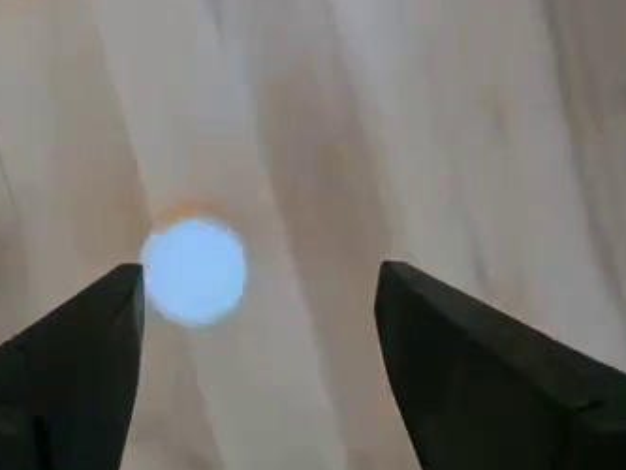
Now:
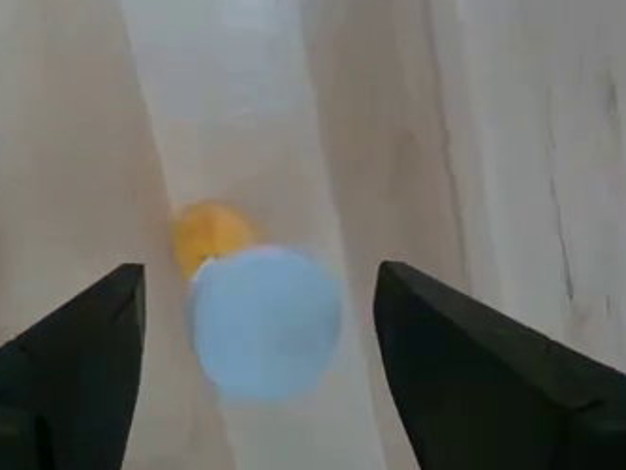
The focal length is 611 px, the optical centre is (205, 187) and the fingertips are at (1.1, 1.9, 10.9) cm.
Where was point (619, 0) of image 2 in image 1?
[496, 45]
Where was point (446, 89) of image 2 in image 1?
[363, 119]
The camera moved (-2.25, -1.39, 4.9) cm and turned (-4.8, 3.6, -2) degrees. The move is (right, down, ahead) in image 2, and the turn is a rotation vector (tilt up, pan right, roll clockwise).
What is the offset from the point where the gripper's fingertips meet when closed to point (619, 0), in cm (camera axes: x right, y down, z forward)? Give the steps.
Match in image 1: (496, 45)
Lens distortion: small
Without the rotation = (496, 45) rotated by (4.8, -3.6, 2) degrees = (462, 4)
Disparity in x = 462 - 619 = -157 px
Pixels from centre = 462 - 205 = 257 px
Depth = (focal length × move right - pixels from centre × move ahead) / disparity = (611 × (-2.25) - 257 × 4.9) / (-157) = (-1374.75 - 1259.3) / (-157) = -2634.05 / (-157) = 16.8 cm
Right of the camera ≈ 11.6 cm
Down from the camera ≈ -5.2 cm
From the fingertips = (right, down, depth) - fingertips = (11.6, -5.2, 16.8) - (1.1, 1.9, 10.9) = (10.5, -7.1, 5.9) cm
Is that point where the fingertips would close? no
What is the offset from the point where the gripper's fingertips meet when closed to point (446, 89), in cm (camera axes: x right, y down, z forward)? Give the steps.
Match in image 1: (363, 119)
Lens distortion: small
Without the rotation = (363, 119) rotated by (4.8, -3.6, 2) degrees = (327, 73)
Disparity in x = 327 - 446 = -119 px
Pixels from centre = 327 - 205 = 122 px
Depth = (focal length × move right - pixels from centre × move ahead) / disparity = (611 × (-2.25) - 122 × 4.9) / (-119) = (-1374.75 - 597.8) / (-119) = -1972.55 / (-119) = 16.6 cm
Right of the camera = (x - centre x) × depth / focal length = (446 - 205) × 16.6 / 611 = 6.5 cm
Down from the camera = (y - centre y) × depth / focal length = (89 - 187) × 16.6 / 611 = -2.7 cm
From the fingertips = (right, down, depth) - fingertips = (6.5, -2.7, 16.6) - (1.1, 1.9, 10.9) = (5.4, -4.6, 5.7) cm
Is that point where the fingertips would close? no
